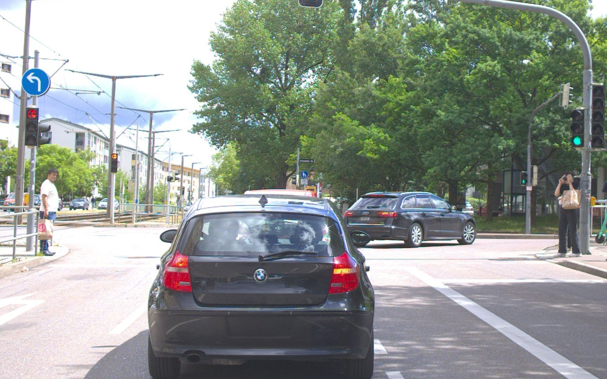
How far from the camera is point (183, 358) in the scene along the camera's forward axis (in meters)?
7.93

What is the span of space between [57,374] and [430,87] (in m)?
52.4

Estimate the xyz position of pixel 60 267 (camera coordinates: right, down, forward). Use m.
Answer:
(-4.34, 1.38, 20.40)

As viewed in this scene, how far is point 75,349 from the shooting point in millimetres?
10423

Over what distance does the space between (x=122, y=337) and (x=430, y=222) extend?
61.8 ft

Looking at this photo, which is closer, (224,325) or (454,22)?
(224,325)

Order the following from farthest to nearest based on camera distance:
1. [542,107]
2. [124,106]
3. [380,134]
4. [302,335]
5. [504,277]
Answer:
[124,106] → [380,134] → [542,107] → [504,277] → [302,335]

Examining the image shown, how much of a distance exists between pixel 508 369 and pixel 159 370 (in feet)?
10.1

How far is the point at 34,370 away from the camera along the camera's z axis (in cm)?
930

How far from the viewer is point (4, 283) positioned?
16989 millimetres

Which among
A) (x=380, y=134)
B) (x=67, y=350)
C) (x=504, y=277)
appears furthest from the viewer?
(x=380, y=134)

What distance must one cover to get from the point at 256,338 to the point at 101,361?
230cm

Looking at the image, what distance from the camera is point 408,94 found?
6132cm

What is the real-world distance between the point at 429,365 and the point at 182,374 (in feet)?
7.85

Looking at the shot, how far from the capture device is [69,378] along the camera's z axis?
8891mm

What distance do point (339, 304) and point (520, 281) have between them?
10955 mm

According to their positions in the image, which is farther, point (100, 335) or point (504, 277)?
point (504, 277)

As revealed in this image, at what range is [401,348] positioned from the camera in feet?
35.5

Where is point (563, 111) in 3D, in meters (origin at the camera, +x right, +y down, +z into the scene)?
(11.35, -3.39, 49.87)

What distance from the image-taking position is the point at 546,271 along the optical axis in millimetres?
20629

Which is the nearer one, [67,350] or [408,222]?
[67,350]

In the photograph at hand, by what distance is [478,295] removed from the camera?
52.5 feet

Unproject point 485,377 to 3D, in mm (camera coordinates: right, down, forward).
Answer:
(1476, 1511, 9263)
